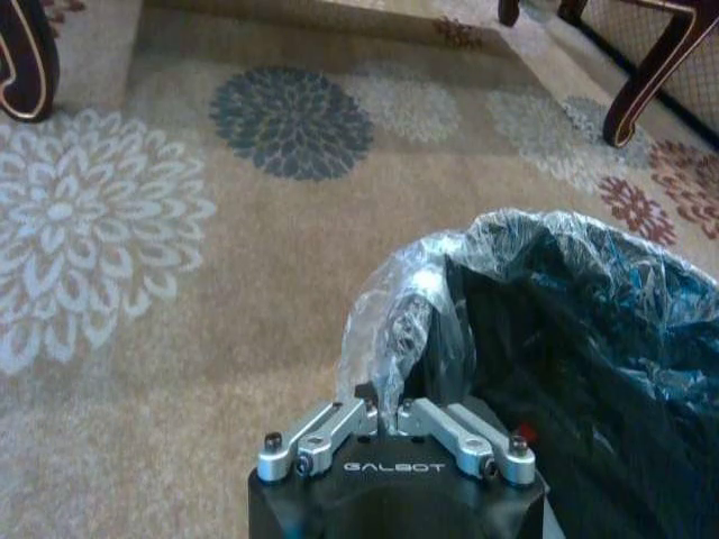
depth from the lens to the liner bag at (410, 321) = 18.8 centimetres
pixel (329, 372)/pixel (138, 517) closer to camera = pixel (138, 517)
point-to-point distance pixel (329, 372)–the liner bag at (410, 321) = 35.4 centimetres
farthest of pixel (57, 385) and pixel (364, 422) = pixel (57, 385)
